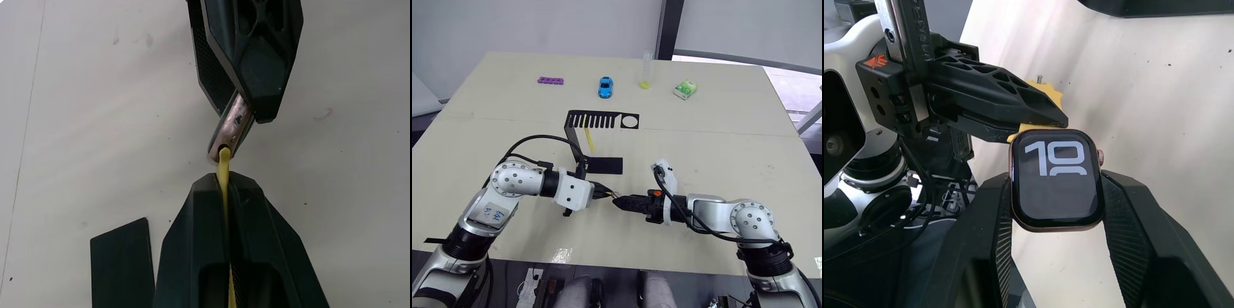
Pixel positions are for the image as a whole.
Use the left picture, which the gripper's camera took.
**closer one? the yellow strap at <224, 170> / point <143, 125>**
yellow strap at <224, 170>

**How do point <106, 180> and point <318, 167> compare, which is closer to the camera?**
point <318, 167>

**Calculate the distance from point <106, 180> to the yellow strap at <224, 170>. In inches, please. Round it.**
7

